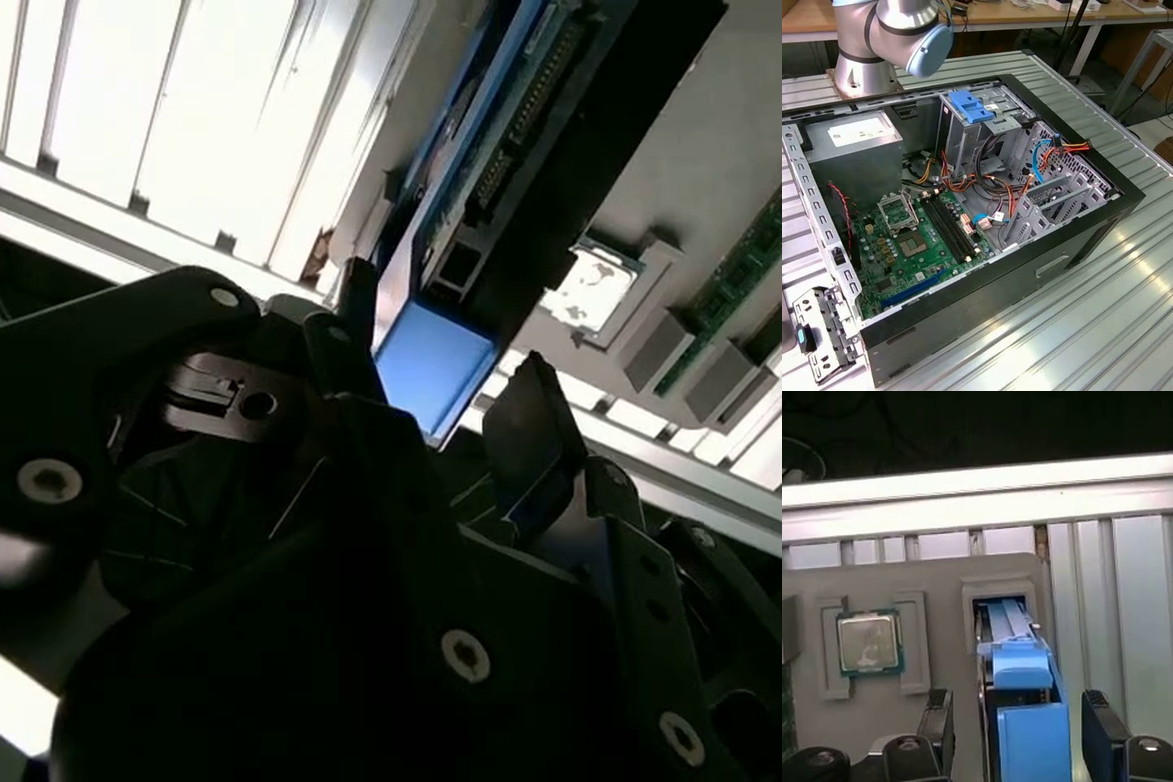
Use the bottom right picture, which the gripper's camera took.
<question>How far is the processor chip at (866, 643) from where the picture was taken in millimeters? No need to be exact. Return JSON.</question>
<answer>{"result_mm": 277}</answer>
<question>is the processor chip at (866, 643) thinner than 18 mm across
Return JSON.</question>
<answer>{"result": false}</answer>
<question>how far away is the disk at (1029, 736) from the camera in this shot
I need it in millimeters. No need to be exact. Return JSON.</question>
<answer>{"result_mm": 139}</answer>
